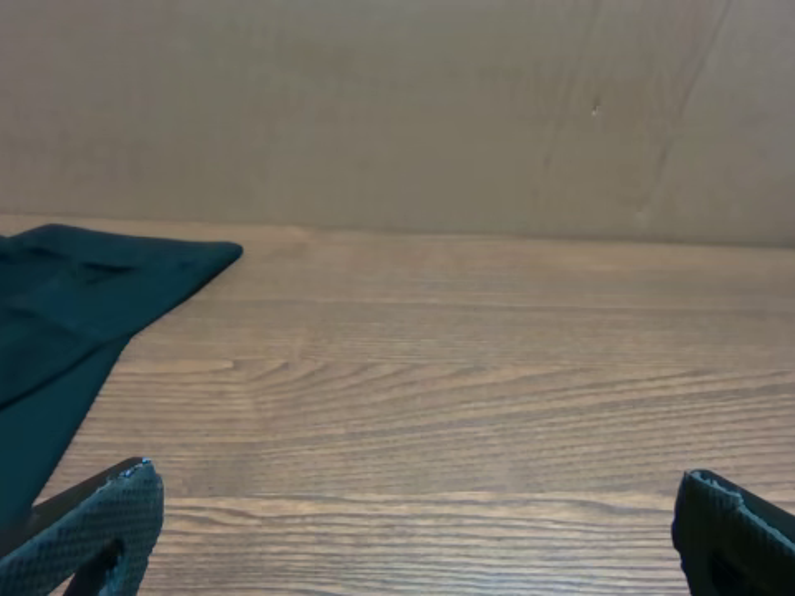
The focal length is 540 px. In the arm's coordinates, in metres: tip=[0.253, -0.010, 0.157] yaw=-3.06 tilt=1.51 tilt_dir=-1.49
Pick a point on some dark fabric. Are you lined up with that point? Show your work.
Dark fabric: pixel (20, 308)
Spot straight below the gripper: below the image
Gap right in the image ≈ -0.288 m
Gap up in the image ≈ 0.272 m
Image right, in the arm's axes = (cos(yaw), sin(yaw)) = (cos(-3.06), sin(-3.06)) = (-0.997, -0.082)
Image up, in the arm's axes = (-sin(yaw), cos(yaw)) = (0.082, -0.997)
Move = gap right × image right + gap up × image up = -0.288 × (-0.997, -0.082) + 0.272 × (0.082, -0.997) = (0.309, -0.248) m
Target = tip + move = (0.253, -0.010) + (0.309, -0.248) = (0.562, -0.258) m
Length of the move = √(0.309² + (-0.248)²) = 0.396 m
Lined up (within 0.02 m)? 0.396 ≥ 0.02, so no
